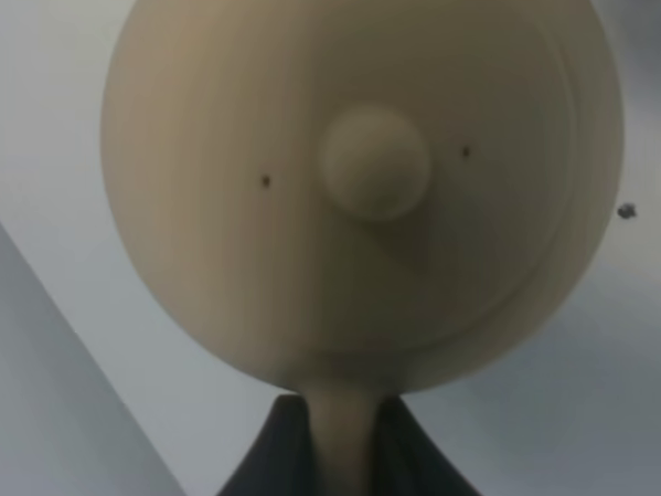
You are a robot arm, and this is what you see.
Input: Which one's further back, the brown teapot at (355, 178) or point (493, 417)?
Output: Point (493, 417) is the farther one.
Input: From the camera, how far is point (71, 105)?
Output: Point (71, 105) sits about 25.4 centimetres away.
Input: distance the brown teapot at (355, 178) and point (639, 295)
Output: Around 10.2 centimetres.
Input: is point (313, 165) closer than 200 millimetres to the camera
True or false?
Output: true
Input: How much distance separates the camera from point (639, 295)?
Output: Around 16.4 centimetres.
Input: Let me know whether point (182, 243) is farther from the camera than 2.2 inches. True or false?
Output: true
